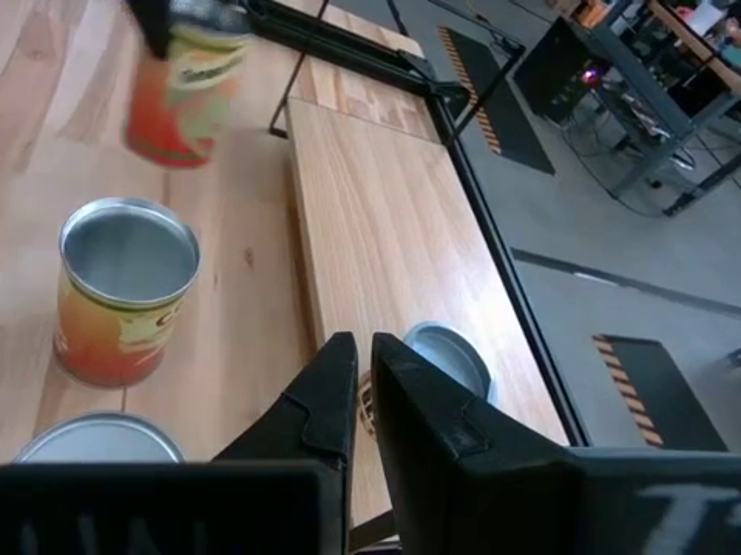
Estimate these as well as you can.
The can at pixel column 128, row 241 lies roughly 19 cm from the fingertips.
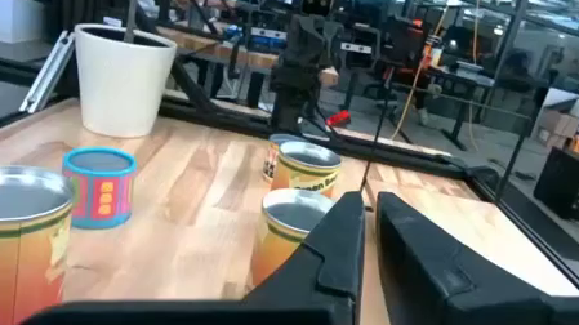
The can at pixel column 0, row 205 lies roughly 24 cm from the fingertips.
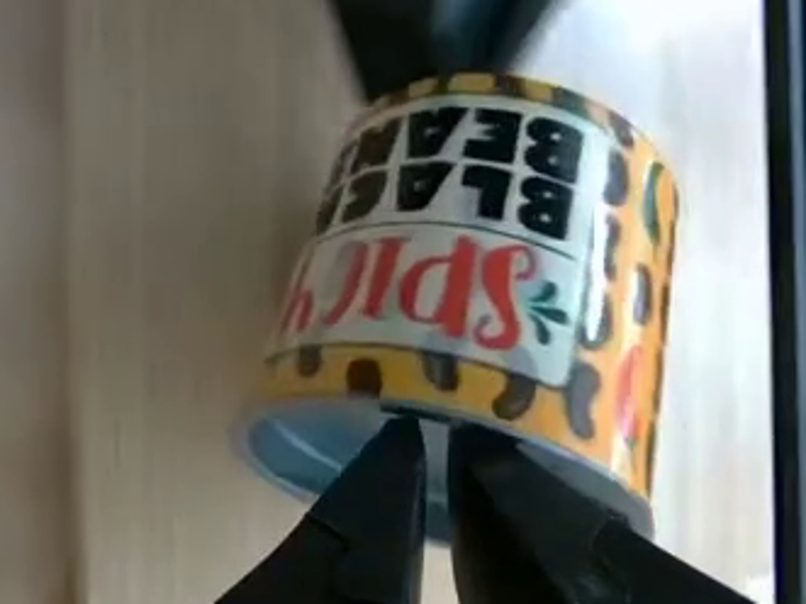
The can lies roughly 2 cm from the fingertips.
